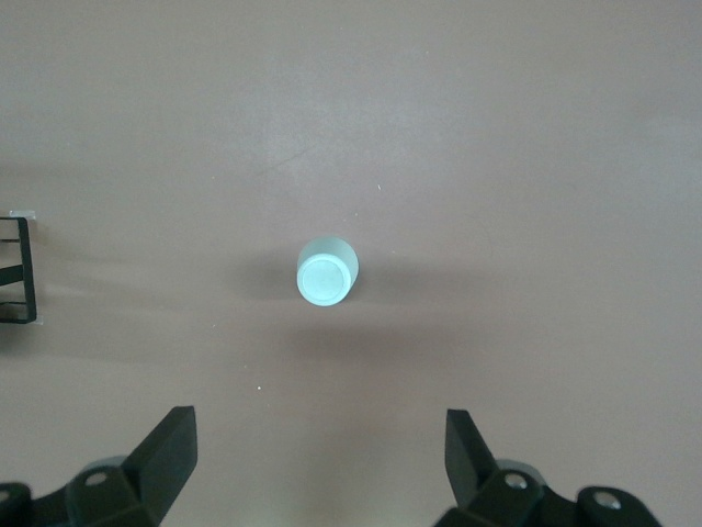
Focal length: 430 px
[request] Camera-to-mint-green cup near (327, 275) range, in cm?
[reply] It's about 43.9 cm away.
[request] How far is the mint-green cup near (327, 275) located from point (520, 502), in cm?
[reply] Around 35.1 cm.
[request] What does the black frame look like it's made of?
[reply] Plastic or painted metal
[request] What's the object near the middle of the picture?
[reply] A mint-green cup, apparently upside down
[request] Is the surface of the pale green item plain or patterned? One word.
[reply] Plain
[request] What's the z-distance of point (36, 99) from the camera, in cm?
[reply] Estimated at 48.7 cm.
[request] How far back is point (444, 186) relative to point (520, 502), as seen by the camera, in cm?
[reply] My estimate is 41.0 cm.
